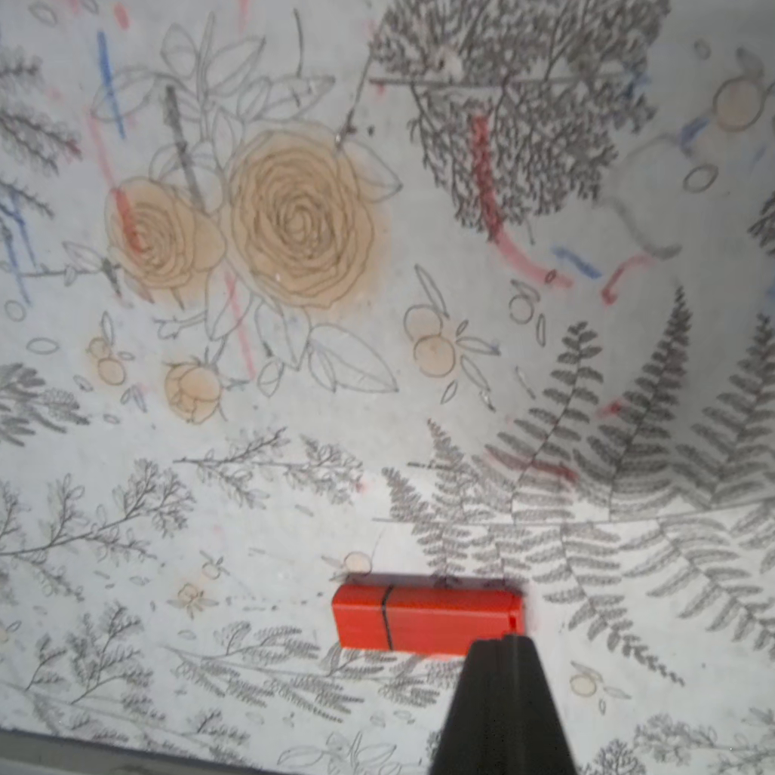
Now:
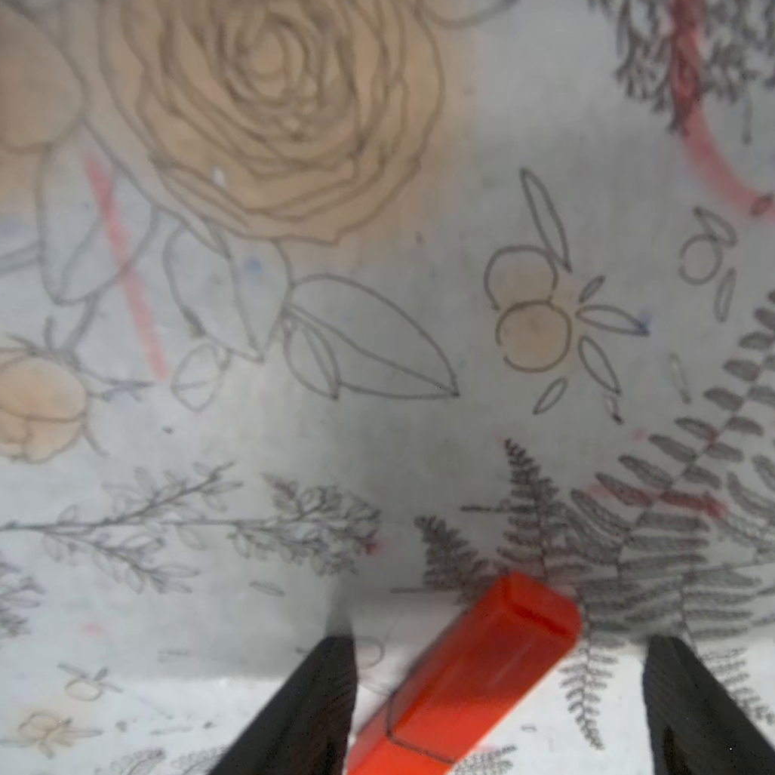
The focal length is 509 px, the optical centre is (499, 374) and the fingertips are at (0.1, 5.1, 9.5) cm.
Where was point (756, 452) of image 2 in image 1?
[588, 434]
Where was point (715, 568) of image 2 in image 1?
[581, 523]
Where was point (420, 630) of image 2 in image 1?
[392, 551]
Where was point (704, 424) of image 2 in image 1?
[548, 413]
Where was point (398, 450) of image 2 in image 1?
[368, 423]
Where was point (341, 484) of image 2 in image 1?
[340, 443]
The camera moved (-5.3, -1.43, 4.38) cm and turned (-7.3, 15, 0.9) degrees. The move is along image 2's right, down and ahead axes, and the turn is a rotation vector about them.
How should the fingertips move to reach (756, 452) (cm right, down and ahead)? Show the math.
Same point in image 1: (588, 434)
Lens distortion: small
Without the rotation = (588, 434) rotated by (7.3, -15, -0.9) degrees = (454, 368)
Parallax in x = 454 - 756 = -302 px
Pixels from centre = 454 - 499 = -45 px
Depth = (focal length * move right - pixels from centre * move ahead) / parallax = (509 * (-5.3) - (-45) * 4.38) / (-302) = (-2697.7 - (-197.1)) / (-302) = -2500.6 / (-302) = 8.3 cm
Right of the camera = (x - centre x) * depth / focal length = (756 - 499) * 8.3 / 509 = 4.2 cm
Down from the camera = (y - centre y) * depth / focal length = (452 - 374) * 8.3 / 509 = 1.3 cm
Offset = (right, down, depth) - fingertips = (4.2, 1.3, 8.3) - (0.1, 5.1, 9.5) = (4.1, -3.8, -1.2) cm
Would the fingertips close on that exact spot? no
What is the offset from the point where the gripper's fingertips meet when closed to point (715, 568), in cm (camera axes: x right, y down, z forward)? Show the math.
Same point in image 1: (581, 523)
Lens distortion: small
Without the rotation = (581, 523) rotated by (7.3, -15, -0.9) degrees = (448, 453)
Parallax in x = 448 - 715 = -267 px
Pixels from centre = 448 - 499 = -51 px
Depth = (focal length * move right - pixels from centre * move ahead) / parallax = (509 * (-5.3) - (-51) * 4.38) / (-267) = (-2697.7 - (-223.38)) / (-267) = -2474.32 / (-267) = 9.3 cm
Right of the camera ≈ 3.9 cm
Down from the camera ≈ 3.3 cm
Offset = (right, down, depth) - fingertips = (3.9, 3.3, 9.3) - (0.1, 5.1, 9.5) = (3.8, -1.8, -0.2) cm
Would the fingertips close on that exact spot? maybe
